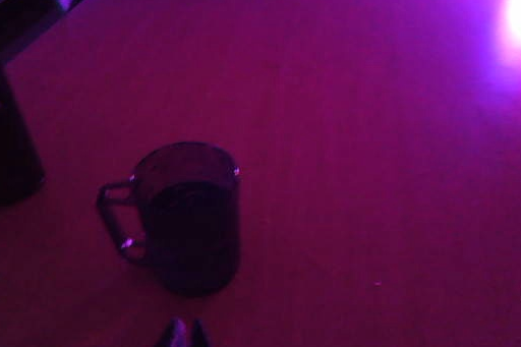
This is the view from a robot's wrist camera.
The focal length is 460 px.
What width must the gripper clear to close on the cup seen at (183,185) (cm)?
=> I'd put it at 10.5 centimeters.
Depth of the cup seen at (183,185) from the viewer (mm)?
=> Its depth is about 375 millimeters.
